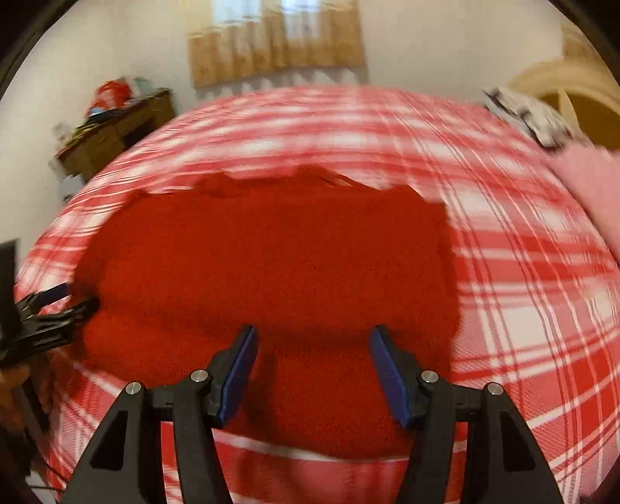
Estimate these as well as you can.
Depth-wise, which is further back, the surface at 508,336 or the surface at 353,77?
The surface at 353,77
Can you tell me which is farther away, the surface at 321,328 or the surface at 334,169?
The surface at 334,169
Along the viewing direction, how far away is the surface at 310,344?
135 millimetres
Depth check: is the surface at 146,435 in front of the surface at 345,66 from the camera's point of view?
Yep
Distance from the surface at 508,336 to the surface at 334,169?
271 millimetres
